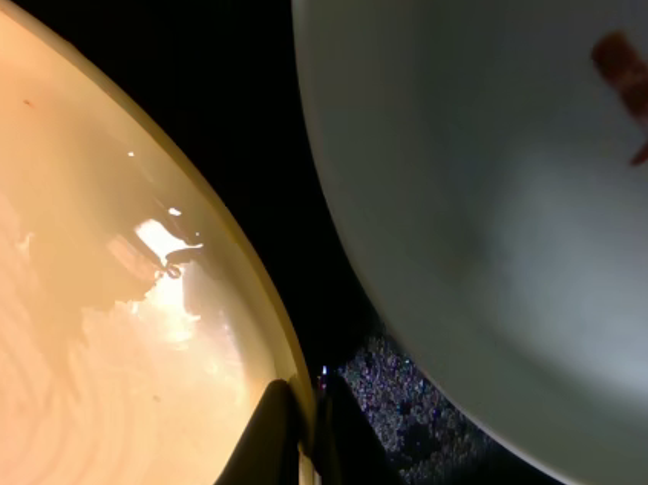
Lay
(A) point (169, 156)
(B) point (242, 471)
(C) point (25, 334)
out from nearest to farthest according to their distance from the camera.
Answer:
1. (B) point (242, 471)
2. (A) point (169, 156)
3. (C) point (25, 334)

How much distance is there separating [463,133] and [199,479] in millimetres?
97

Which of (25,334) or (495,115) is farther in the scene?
(25,334)

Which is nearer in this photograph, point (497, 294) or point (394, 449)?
point (497, 294)

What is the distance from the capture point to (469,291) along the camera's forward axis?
0.285 ft

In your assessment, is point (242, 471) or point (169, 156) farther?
point (169, 156)

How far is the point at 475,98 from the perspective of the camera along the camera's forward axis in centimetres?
7.4

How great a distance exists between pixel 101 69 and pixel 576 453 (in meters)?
0.109

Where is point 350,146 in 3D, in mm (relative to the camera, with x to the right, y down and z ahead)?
(4, -14, 72)

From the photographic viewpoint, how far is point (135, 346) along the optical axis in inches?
4.03

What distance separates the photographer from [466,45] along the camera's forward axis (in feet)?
0.233

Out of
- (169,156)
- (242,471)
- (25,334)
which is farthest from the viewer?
(25,334)

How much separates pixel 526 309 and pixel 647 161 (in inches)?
1.19

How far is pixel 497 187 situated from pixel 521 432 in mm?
45

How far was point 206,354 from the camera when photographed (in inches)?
3.99

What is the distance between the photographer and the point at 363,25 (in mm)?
67

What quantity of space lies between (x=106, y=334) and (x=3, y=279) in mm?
24

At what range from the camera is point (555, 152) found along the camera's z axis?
0.078 m

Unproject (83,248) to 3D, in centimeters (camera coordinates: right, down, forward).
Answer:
(-4.7, 0.1, 9.4)

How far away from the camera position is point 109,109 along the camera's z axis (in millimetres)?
81

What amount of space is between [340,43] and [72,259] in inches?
2.62

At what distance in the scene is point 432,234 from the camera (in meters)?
0.082

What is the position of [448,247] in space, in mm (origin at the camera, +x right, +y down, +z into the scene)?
(20, 1, 83)
